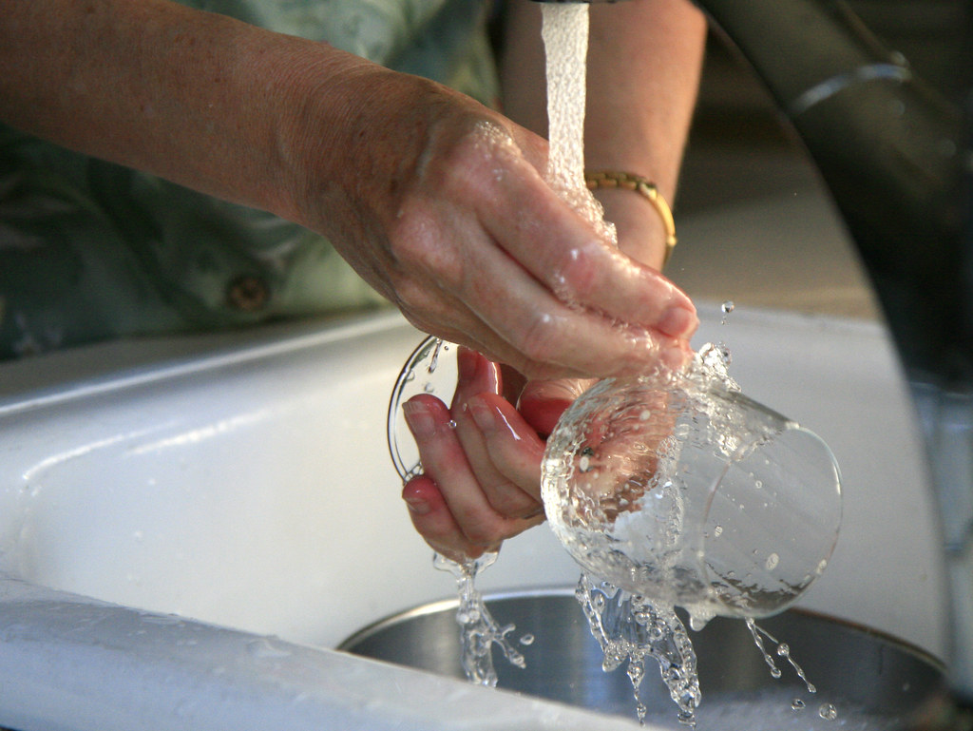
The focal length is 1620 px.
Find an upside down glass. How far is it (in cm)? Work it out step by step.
Pixel: (691, 493)
Endpoints: (548, 441), (834, 543)
Size in pixels = √((834 − 548)² + (543 − 441)²) = 304 px
True size ≈ 8.5 cm
Distance from the camera = focal length × true size ÷ size in pixels = 1620 × 8.5 ÷ 304 = 45.3 cm
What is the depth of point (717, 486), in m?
0.452
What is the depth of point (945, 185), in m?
0.323
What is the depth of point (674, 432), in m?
0.452
